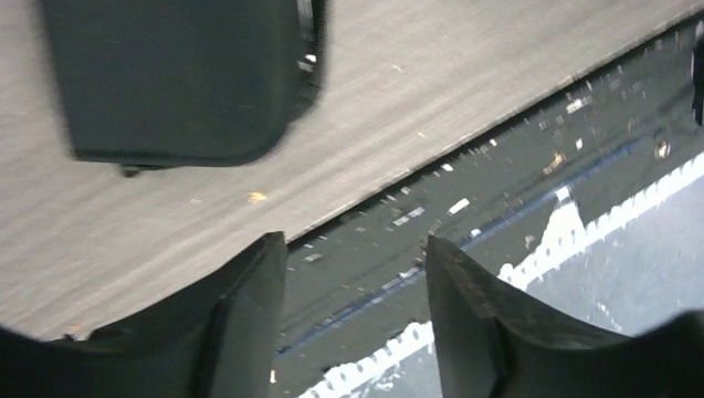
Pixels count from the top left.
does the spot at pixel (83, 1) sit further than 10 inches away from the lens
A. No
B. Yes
A
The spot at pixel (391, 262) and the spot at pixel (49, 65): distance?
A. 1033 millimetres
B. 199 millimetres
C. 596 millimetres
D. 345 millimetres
B
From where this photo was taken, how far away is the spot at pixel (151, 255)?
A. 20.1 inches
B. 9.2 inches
B
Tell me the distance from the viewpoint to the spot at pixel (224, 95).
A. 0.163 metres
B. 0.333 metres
A
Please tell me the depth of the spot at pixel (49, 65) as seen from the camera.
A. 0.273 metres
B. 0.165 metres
B
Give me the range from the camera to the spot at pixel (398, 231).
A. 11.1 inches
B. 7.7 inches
A
